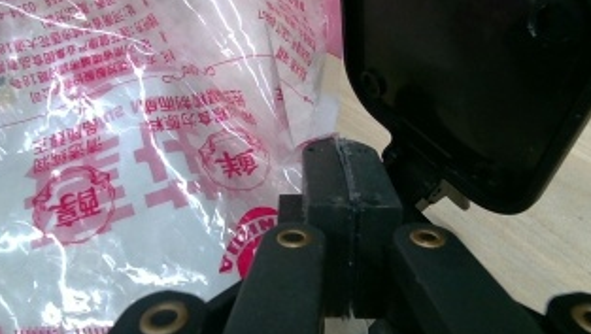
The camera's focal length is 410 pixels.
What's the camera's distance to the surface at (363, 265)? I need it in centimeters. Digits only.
8.1
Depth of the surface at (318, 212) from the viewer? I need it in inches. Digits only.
3.2
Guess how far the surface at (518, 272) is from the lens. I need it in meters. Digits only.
0.188
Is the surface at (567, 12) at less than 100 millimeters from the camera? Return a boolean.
true
